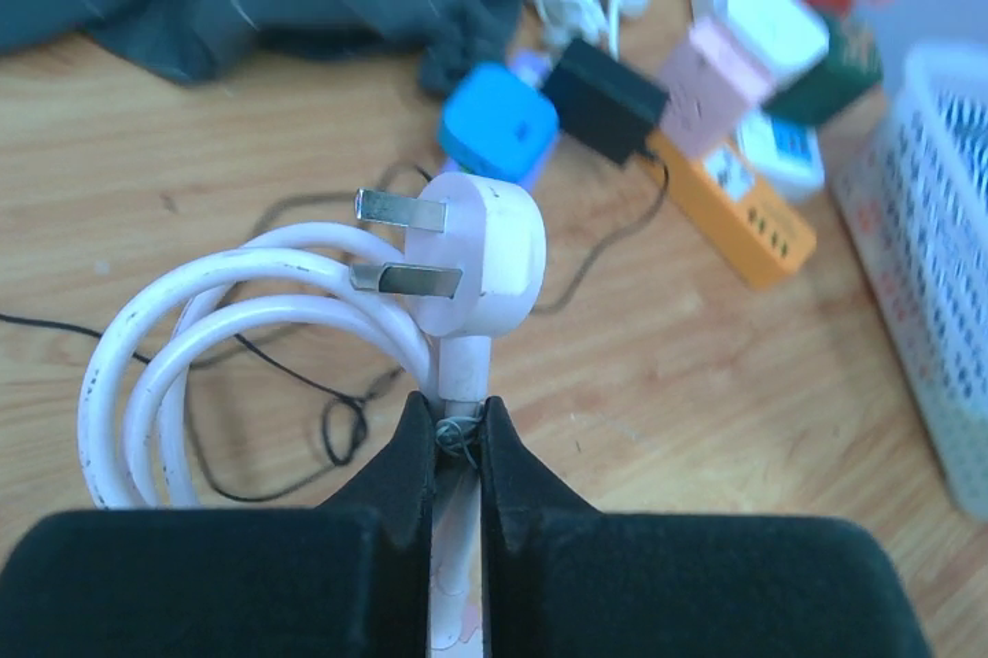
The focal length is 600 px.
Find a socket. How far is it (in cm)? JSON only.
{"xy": [732, 204], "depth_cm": 39.3}
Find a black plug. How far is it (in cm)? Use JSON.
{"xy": [607, 99], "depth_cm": 33.4}
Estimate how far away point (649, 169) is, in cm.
41.8
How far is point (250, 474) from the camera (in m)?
0.27
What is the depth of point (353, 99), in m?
0.36
